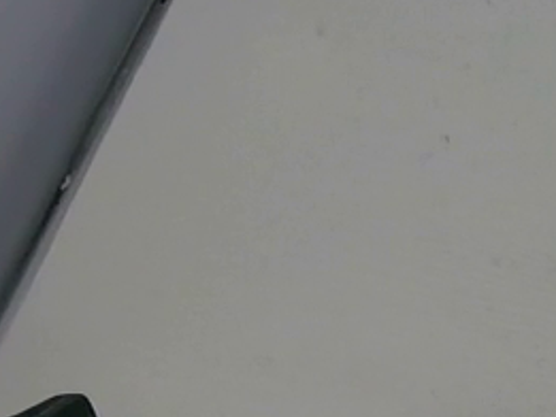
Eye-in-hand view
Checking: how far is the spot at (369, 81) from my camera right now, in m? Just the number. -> 0.503
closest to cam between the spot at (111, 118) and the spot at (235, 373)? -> spot at (235, 373)
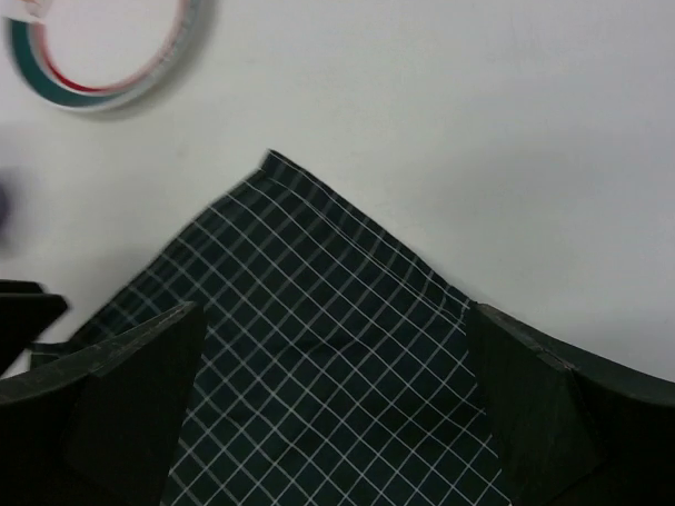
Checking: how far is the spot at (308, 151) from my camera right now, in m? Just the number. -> 0.342
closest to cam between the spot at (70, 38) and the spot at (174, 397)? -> spot at (174, 397)
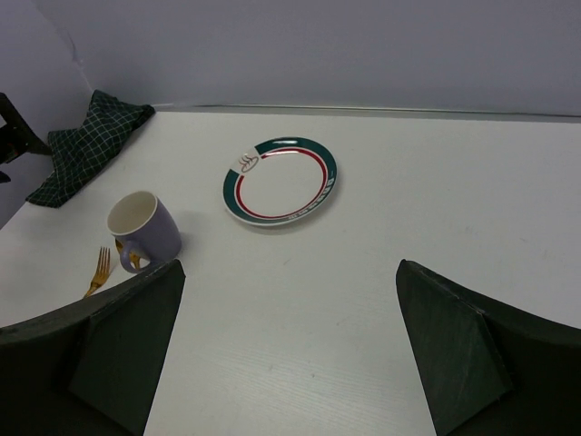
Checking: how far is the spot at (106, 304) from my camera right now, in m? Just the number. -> 0.093
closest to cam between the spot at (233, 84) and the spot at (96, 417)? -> spot at (96, 417)
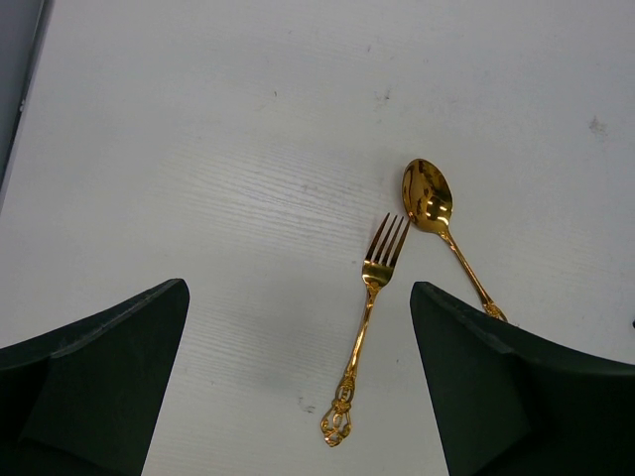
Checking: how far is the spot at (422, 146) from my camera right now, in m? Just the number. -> 0.334
